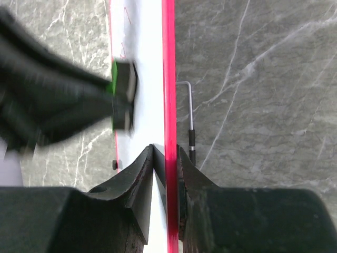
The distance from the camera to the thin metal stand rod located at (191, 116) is 33 cm.
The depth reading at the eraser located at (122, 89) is 19 cm.
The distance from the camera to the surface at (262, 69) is 27 cm.
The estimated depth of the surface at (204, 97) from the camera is 32 cm.
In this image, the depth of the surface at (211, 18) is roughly 29 cm.
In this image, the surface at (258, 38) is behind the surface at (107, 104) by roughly 8 cm.
